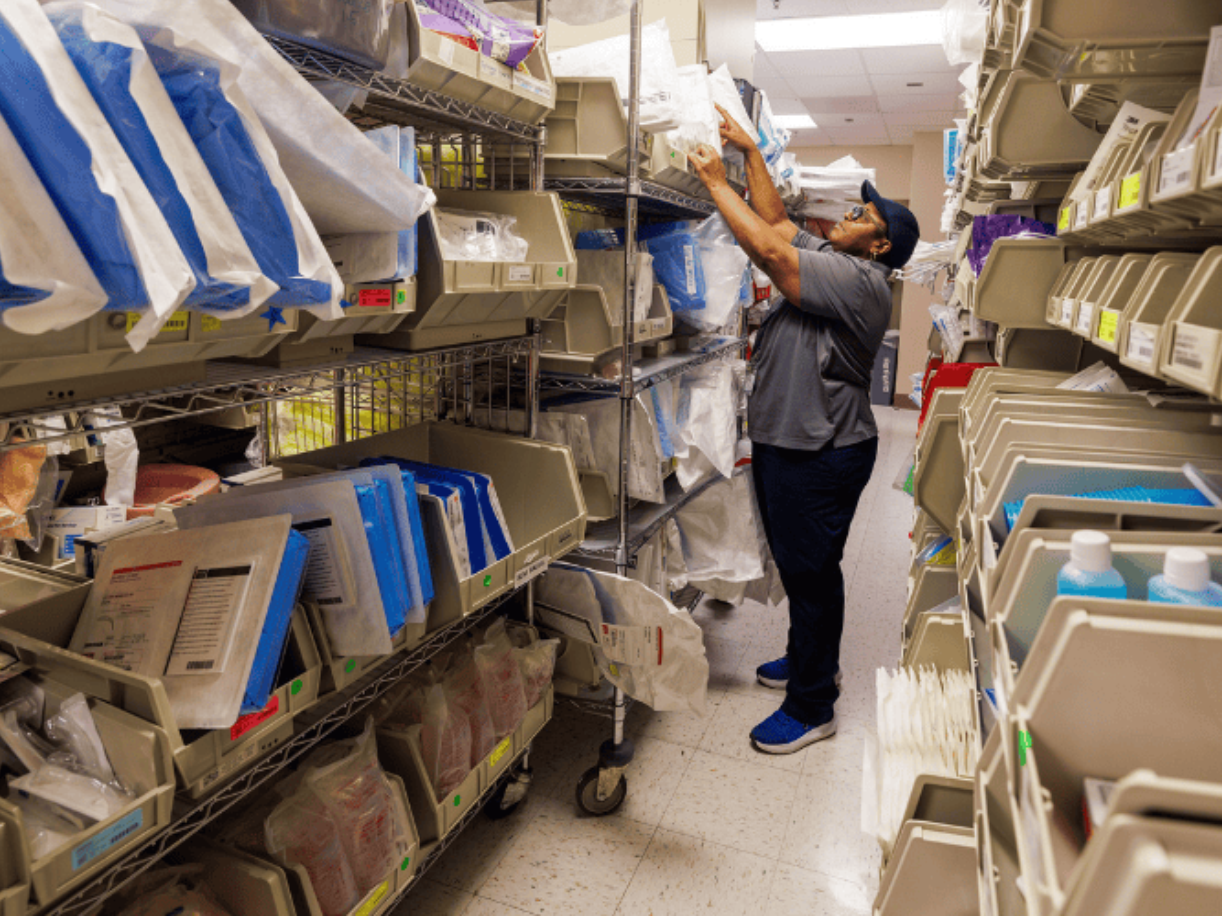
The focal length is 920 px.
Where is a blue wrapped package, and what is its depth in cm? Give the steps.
Position in the image: (162, 158)
Edges: (77, 4), (246, 312)
Apparent span = √((246 − 77)² + (312 − 4)²) = 351 px
Real span ≈ 37.5 cm
Depth = focal length × real span ÷ apparent span = 920 × 37.5 ÷ 351 = 98.3 cm
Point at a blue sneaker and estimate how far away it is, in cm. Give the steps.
Position in the image: (788, 733)
Edges: (752, 739), (838, 728)
Apparent span = √((838 − 752)² + (739 − 728)²) = 87 px
Real span ≈ 24.2 cm
Depth = focal length × real span ÷ apparent span = 920 × 24.2 ÷ 87 = 255.9 cm
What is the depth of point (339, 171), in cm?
123.3
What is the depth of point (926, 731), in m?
1.654
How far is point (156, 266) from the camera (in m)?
0.945
